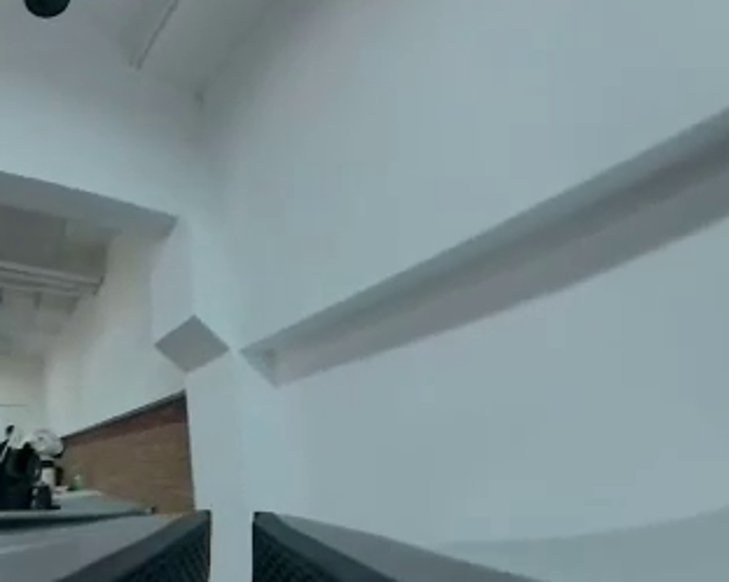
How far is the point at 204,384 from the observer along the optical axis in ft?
4.435

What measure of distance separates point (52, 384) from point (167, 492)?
139.71 inches

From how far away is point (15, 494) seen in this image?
0.812 metres

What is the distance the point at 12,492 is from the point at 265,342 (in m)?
1.275

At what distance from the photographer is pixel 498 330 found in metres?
0.983

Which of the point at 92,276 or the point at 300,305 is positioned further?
the point at 92,276

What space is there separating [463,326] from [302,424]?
2.241ft

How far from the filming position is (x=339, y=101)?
1.233 m

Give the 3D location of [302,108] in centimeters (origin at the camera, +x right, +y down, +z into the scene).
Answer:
(-20.9, -72.8, 134.6)

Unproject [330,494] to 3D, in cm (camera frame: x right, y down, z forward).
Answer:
(-8.5, 71.2, 113.2)

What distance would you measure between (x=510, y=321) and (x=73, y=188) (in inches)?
61.78

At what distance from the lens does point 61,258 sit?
253.4cm

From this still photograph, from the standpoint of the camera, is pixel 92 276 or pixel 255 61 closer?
pixel 255 61

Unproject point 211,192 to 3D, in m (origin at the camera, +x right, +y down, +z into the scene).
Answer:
(-0.717, -0.502, 1.601)

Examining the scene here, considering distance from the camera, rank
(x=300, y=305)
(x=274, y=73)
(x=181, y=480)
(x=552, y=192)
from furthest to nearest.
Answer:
(x=181, y=480) → (x=274, y=73) → (x=300, y=305) → (x=552, y=192)

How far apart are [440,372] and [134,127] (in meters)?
1.706

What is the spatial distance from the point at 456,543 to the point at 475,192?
93.4cm

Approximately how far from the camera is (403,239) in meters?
1.011

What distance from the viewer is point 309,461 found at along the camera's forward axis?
3.966 ft

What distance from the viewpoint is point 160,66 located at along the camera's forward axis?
1621mm

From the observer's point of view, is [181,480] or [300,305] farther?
[181,480]

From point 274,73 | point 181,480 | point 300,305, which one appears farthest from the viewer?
point 181,480

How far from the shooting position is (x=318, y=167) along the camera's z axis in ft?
4.072
